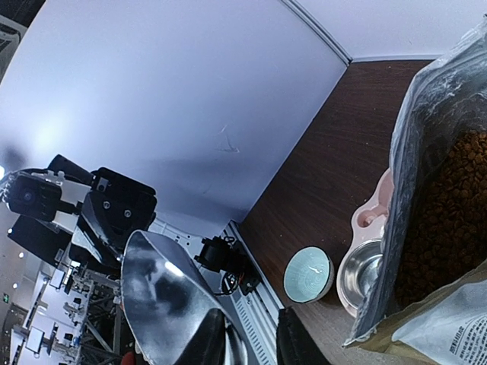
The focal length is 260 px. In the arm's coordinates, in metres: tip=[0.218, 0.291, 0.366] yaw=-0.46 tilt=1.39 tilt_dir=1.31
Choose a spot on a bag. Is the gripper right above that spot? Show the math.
Bag: at (442, 328)
Going straight down, the gripper lands at: (435, 348)
Gap right in the image ≈ 0.048 m
Gap up in the image ≈ -0.010 m (measured in the arm's xy plane; from this camera angle, the point appears above the landing spot)
Image right, in the arm's axes = (cos(yaw), sin(yaw)) = (cos(-0.46), sin(-0.46)) = (0.896, -0.444)
Image up, in the arm's axes = (-sin(yaw), cos(yaw)) = (0.444, 0.896)
Move = gap right * image right + gap up * image up = 0.048 * (0.896, -0.444) + (-0.010) * (0.444, 0.896) = (0.039, -0.030) m
Target = tip + move = (0.218, 0.291) + (0.039, -0.030) = (0.257, 0.261) m
Length of the move = sqrt(0.039^2 + (-0.030)^2) = 0.049 m
Lined up (within 0.02 m)? 0.049 >= 0.02, so no
